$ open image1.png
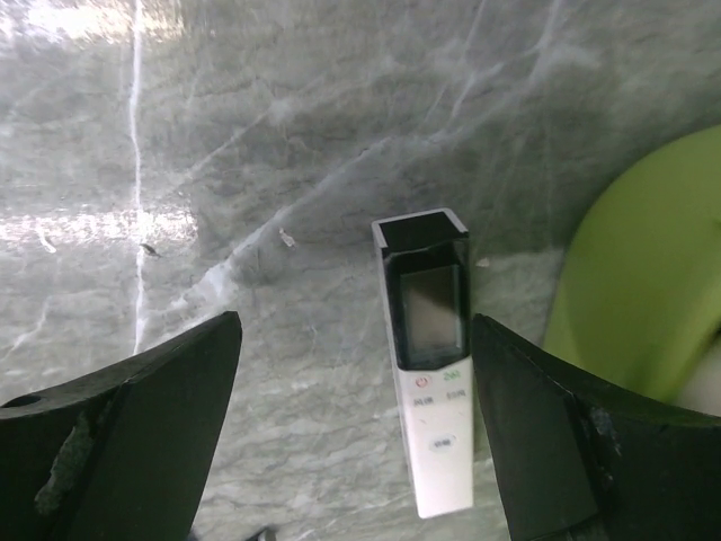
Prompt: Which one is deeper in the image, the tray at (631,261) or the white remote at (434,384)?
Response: Probably the white remote.

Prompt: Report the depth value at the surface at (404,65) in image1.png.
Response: Close to 0.134 m.

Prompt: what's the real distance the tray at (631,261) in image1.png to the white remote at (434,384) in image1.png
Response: Around 0.081 m.

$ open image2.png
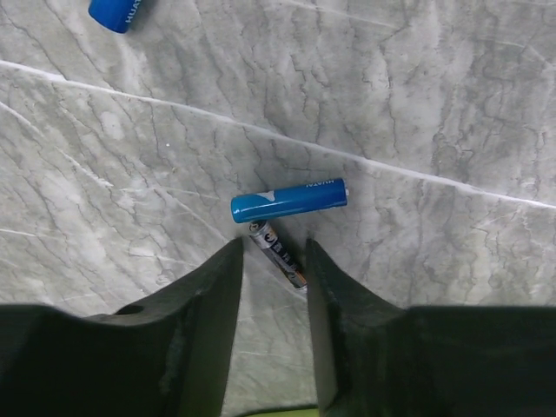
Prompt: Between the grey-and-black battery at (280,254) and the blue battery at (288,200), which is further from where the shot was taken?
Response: I think the grey-and-black battery.

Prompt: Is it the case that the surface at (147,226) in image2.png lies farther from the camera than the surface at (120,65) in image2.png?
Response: yes

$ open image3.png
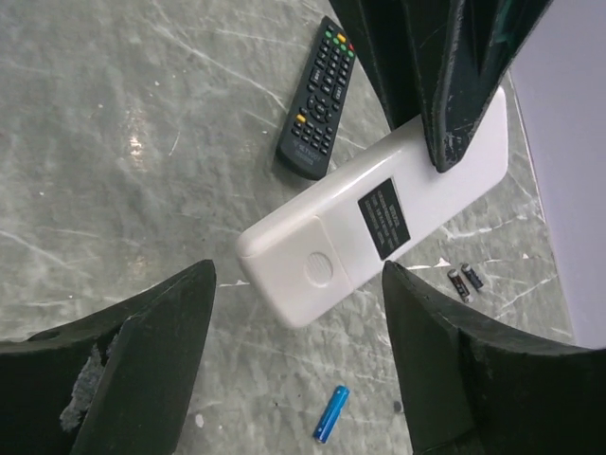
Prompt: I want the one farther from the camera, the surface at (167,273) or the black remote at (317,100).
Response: The farther one is the black remote at (317,100).

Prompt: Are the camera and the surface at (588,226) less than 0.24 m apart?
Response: no

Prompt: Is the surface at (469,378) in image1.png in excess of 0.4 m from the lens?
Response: no

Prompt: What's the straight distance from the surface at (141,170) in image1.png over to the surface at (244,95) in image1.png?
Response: Looks like 0.040 m.

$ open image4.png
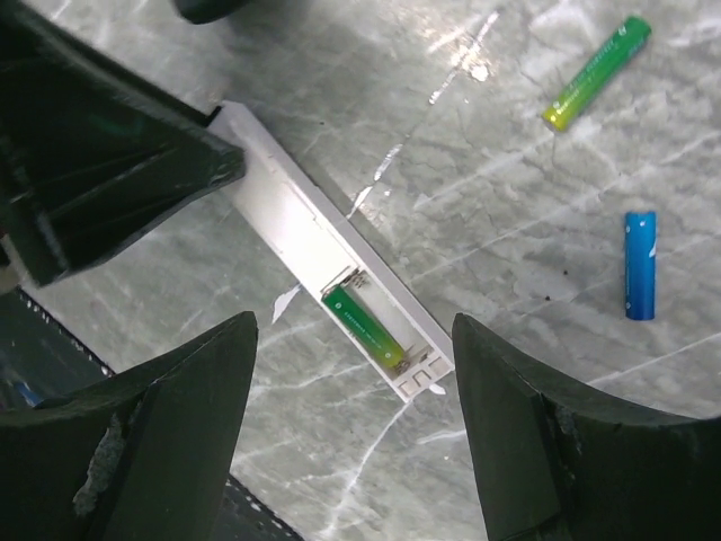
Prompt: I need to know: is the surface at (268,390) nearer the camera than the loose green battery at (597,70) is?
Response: no

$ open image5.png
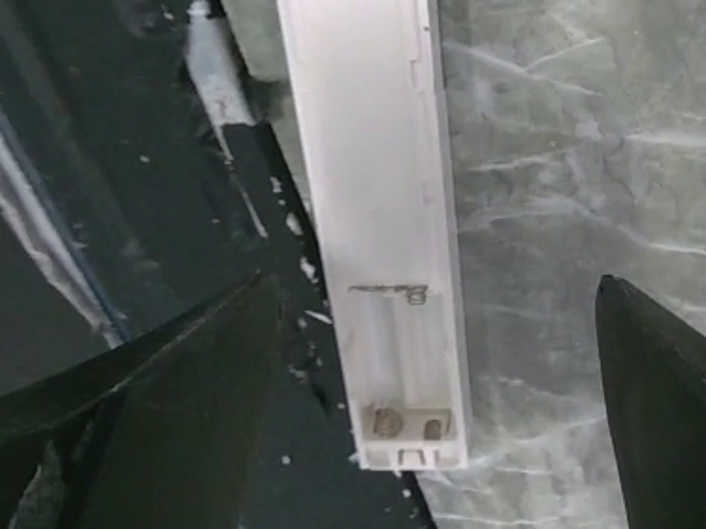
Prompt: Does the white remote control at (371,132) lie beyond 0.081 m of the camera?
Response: yes

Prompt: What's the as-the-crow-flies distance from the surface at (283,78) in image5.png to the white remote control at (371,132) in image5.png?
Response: About 0.025 m.

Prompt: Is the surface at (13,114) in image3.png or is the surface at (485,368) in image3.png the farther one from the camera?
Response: The surface at (13,114) in image3.png is deeper.

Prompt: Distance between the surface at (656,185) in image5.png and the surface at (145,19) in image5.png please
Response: About 0.124 m, straight-line.

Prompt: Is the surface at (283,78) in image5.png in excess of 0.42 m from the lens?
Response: no

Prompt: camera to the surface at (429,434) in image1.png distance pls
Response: It's 0.183 m away.

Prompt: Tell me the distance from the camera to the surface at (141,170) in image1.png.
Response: That's 0.138 m.

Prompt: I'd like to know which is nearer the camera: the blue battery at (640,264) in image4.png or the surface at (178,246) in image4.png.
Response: Looks like the blue battery at (640,264) in image4.png.

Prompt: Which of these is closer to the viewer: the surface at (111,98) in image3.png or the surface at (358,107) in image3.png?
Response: That's the surface at (111,98) in image3.png.

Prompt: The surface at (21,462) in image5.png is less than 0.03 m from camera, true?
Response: no

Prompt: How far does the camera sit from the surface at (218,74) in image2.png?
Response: I'd say 0.106 m.

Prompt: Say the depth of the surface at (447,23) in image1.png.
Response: About 0.130 m.

